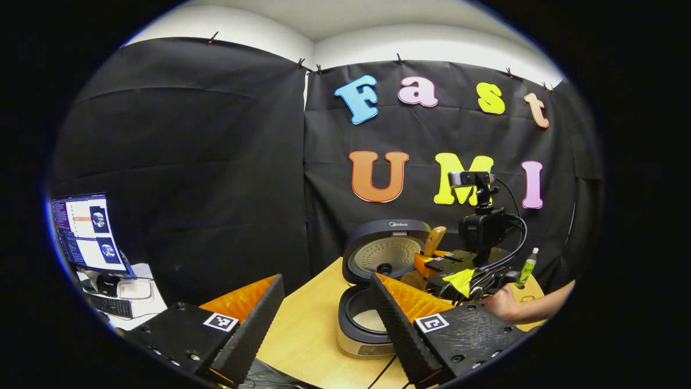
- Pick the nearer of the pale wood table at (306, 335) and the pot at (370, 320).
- Closer: the pale wood table
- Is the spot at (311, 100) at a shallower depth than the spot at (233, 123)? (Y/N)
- N.
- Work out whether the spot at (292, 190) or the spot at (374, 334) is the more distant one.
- That would be the spot at (292, 190).
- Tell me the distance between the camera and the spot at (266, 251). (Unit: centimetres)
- 84.1 centimeters from the camera.
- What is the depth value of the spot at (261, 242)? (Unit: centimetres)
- The camera is 81.9 centimeters from the spot at (261, 242).
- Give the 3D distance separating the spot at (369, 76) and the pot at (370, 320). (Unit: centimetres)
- My estimate is 127.5 centimeters.
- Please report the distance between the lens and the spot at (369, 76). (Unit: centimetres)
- Roughly 88.2 centimeters from the viewpoint.
